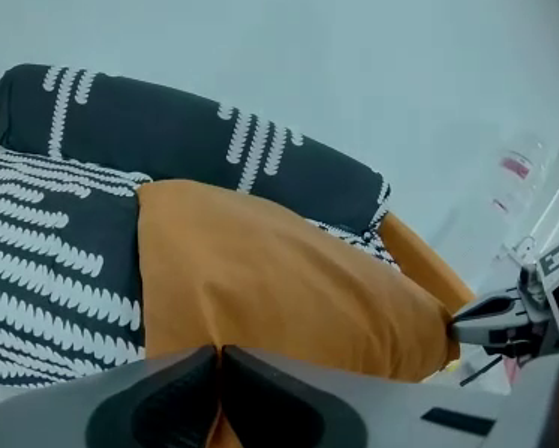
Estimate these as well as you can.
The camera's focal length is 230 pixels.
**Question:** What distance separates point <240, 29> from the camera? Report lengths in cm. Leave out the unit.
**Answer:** 60.7

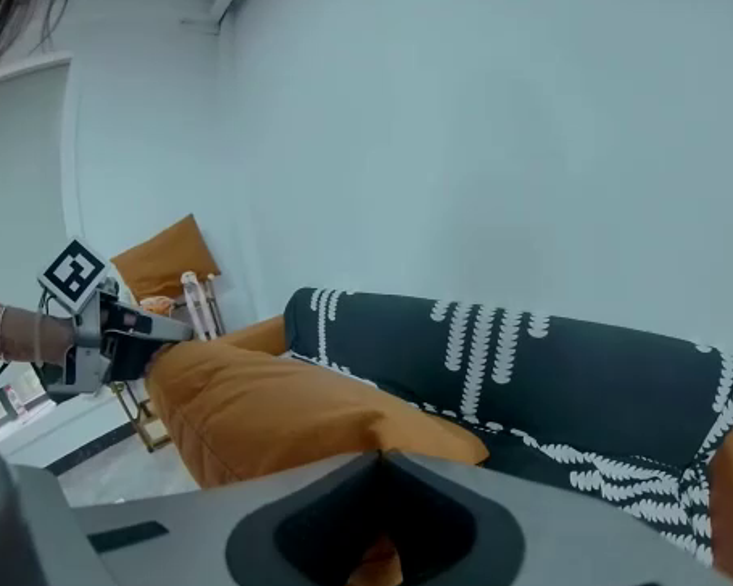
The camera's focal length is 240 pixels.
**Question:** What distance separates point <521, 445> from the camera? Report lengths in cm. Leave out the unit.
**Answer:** 44.6

